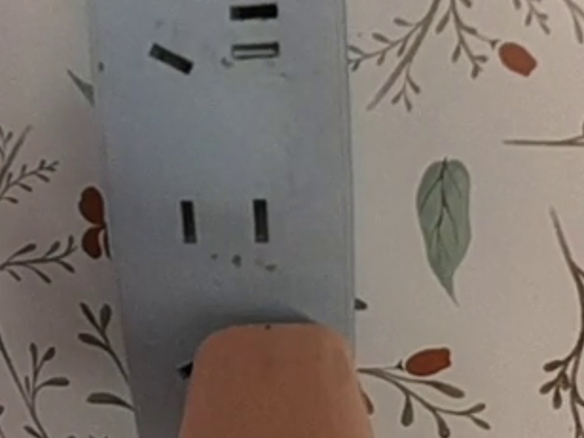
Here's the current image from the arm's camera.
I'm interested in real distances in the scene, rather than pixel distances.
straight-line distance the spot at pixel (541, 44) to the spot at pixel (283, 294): 7 cm
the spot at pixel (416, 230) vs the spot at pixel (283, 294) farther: The spot at pixel (416, 230)
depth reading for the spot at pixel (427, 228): 14 cm
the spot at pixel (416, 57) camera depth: 13 cm
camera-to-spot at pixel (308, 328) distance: 11 cm
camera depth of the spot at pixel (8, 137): 14 cm
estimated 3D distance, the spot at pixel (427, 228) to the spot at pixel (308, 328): 4 cm
